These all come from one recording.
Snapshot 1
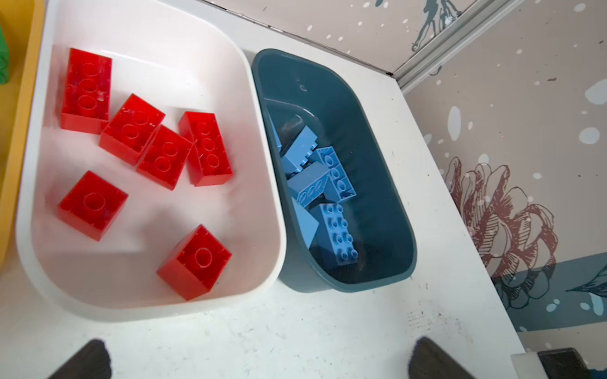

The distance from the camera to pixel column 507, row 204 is 0.619 metres.
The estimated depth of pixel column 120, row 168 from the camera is 0.234 metres.
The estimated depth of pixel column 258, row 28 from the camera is 0.456 metres.
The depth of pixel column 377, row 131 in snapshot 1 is 0.549 metres.
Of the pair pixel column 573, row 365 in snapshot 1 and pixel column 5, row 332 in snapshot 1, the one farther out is pixel column 573, row 365 in snapshot 1.
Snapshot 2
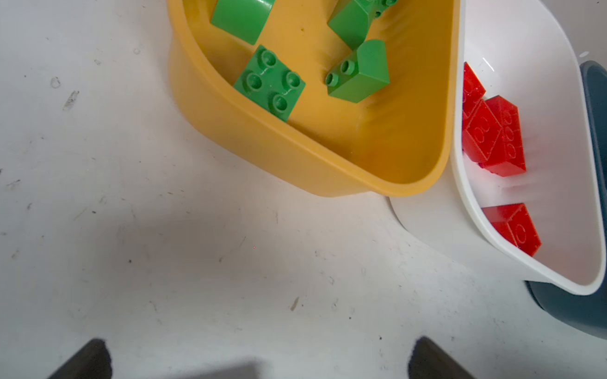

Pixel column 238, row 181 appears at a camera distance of 0.182 metres.
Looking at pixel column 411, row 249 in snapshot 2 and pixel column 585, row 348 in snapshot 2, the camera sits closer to pixel column 411, row 249 in snapshot 2.
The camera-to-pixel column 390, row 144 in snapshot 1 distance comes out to 0.559 metres.
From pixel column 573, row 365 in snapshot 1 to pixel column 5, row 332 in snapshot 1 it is 0.405 metres.
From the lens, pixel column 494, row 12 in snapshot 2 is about 0.323 metres away.
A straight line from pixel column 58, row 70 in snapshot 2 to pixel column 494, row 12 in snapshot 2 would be 0.371 metres long.
